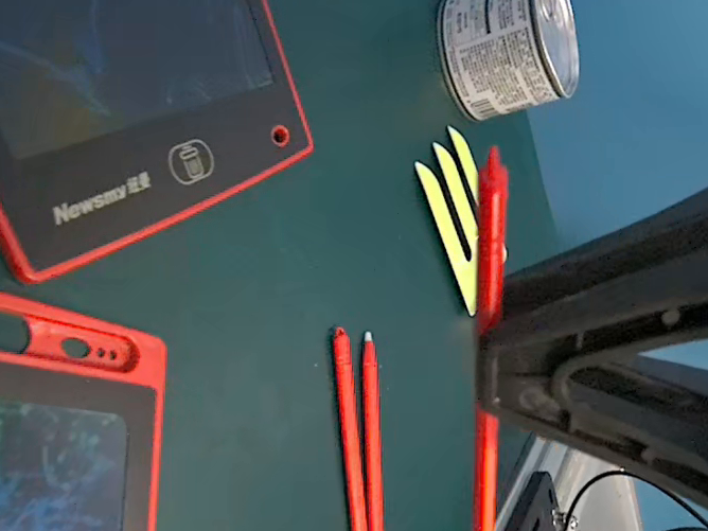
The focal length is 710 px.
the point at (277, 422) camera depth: 26.3cm
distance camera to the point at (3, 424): 18.1cm
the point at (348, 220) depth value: 31.7cm
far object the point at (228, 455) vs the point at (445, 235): the point at (445, 235)
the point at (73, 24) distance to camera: 21.5cm
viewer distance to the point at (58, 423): 19.3cm
